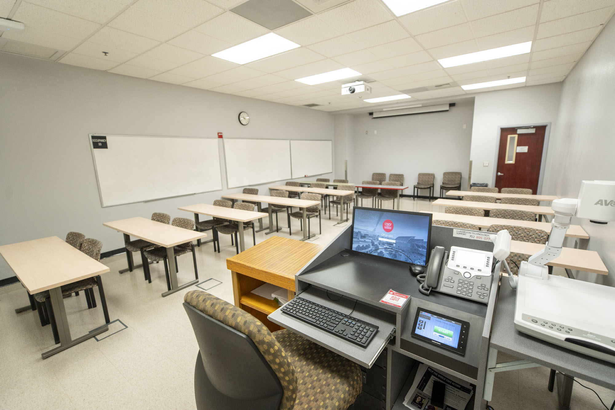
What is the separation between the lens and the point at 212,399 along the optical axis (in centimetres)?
100

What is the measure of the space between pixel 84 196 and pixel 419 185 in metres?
8.38

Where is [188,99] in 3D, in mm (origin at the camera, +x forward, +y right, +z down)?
(5219, -2364, -2086)

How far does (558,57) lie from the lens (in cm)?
398

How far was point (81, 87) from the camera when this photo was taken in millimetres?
3910

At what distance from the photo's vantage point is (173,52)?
337 cm

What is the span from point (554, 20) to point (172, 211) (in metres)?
6.15

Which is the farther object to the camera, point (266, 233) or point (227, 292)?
point (266, 233)

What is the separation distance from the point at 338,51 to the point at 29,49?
3.77 meters

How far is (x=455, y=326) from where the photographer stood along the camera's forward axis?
110 cm

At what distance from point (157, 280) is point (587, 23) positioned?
588 cm

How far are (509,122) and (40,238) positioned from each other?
29.9 feet

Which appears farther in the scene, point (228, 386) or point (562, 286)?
point (562, 286)

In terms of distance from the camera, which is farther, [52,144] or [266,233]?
[266,233]

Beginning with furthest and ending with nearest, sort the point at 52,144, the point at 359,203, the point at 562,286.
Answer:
the point at 359,203 > the point at 52,144 > the point at 562,286

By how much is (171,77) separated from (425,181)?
7546mm

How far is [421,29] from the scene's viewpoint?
289 centimetres

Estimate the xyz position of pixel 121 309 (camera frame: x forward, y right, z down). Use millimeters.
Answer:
(2832, -2008, 1122)

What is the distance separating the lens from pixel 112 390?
187 centimetres

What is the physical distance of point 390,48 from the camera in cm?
341

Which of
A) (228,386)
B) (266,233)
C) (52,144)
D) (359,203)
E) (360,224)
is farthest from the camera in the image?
(359,203)

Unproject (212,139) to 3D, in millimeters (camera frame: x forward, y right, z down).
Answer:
(5715, -2054, -1430)

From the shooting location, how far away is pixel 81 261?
2.45 meters
